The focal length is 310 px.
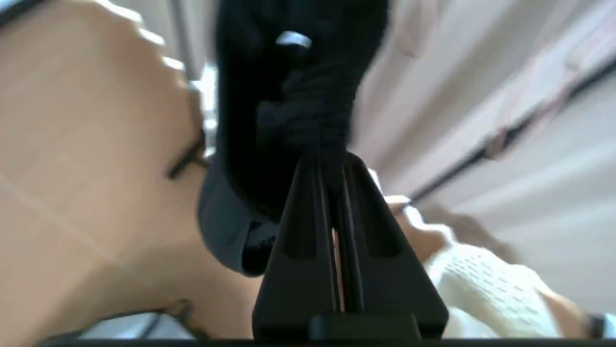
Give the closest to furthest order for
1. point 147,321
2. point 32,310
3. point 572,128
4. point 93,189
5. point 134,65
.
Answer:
point 572,128
point 147,321
point 32,310
point 93,189
point 134,65

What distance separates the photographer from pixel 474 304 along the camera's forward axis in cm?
117.2

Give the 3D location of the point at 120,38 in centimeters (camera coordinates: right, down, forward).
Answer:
(-85.6, -62.4, 145.1)

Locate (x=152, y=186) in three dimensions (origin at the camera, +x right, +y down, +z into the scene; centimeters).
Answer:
(-59.2, 5.4, 121.7)

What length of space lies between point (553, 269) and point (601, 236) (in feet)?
1.025

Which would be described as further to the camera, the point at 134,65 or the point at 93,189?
the point at 134,65

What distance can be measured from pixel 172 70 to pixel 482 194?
53.68 inches

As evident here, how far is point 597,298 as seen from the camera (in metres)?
1.158

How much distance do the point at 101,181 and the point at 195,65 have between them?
599 millimetres

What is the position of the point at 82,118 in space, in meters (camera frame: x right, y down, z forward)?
(-0.905, -0.221, 1.268)

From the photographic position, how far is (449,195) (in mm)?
1150

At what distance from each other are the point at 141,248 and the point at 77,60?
902mm

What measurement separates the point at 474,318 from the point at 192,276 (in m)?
1.020

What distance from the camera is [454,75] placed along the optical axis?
31.19 inches

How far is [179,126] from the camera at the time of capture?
4.371 feet

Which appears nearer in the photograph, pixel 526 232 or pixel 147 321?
pixel 147 321

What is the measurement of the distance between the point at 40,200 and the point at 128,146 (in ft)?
1.132

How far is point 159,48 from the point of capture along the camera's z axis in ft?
4.783

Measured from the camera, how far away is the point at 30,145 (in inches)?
46.77

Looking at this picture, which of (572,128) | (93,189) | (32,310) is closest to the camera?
(572,128)

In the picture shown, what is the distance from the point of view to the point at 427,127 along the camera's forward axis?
0.955m

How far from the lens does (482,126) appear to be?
829 mm

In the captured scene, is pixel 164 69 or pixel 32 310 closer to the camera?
pixel 32 310
